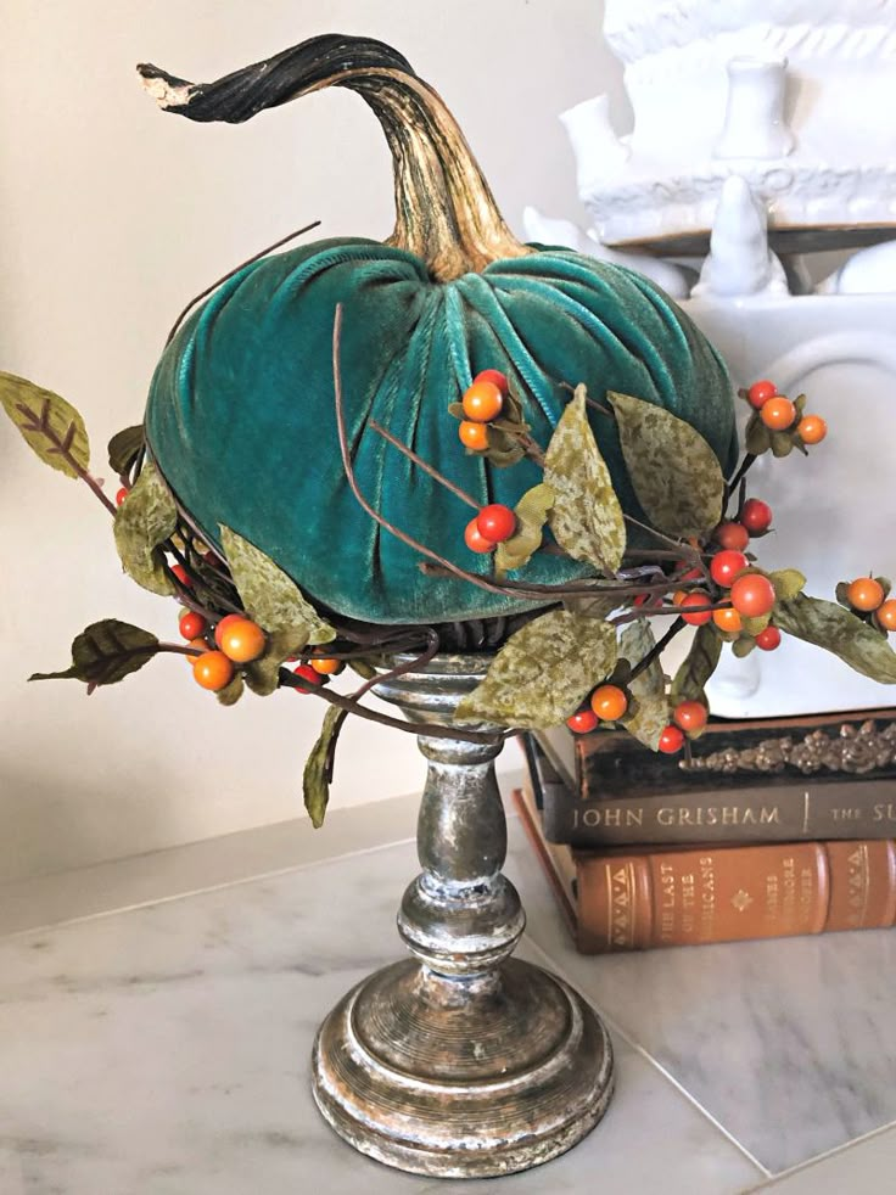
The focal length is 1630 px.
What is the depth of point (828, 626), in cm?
56.8
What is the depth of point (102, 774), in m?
0.892
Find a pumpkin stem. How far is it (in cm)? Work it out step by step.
Pixel: (408, 125)
Opposite edges: (138, 67), (528, 250)
Span in the image = √((528 − 138)² + (250 − 67)²) = 431 px
Physical span ≈ 16.0 cm
Depth = focal length × physical span ÷ span in the image = 1630 × 16.0 ÷ 431 = 60.5 cm
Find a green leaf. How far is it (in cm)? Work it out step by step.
Pixel: (583, 493)
Opposite edges: (576, 388), (600, 571)
Span in the image = √((600 − 576)² + (571 − 388)²) = 185 px
Physical span ≈ 5.7 cm
Depth = focal length × physical span ÷ span in the image = 1630 × 5.7 ÷ 185 = 50.2 cm
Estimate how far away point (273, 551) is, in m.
0.540
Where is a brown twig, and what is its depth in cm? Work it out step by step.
Pixel: (235, 271)
Opposite edges: (164, 342), (319, 220)
Span in the image = √((319 − 164)² + (342 − 220)²) = 197 px
Physical span ≈ 7.0 cm
Depth = focal length × physical span ÷ span in the image = 1630 × 7.0 ÷ 197 = 57.9 cm
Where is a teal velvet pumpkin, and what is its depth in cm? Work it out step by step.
Pixel: (399, 364)
Opposite edges: (146, 432), (667, 296)
Span in the image = √((667 − 146)² + (432 − 296)²) = 538 px
Physical span ≈ 18.0 cm
Depth = focal length × physical span ÷ span in the image = 1630 × 18.0 ÷ 538 = 54.5 cm
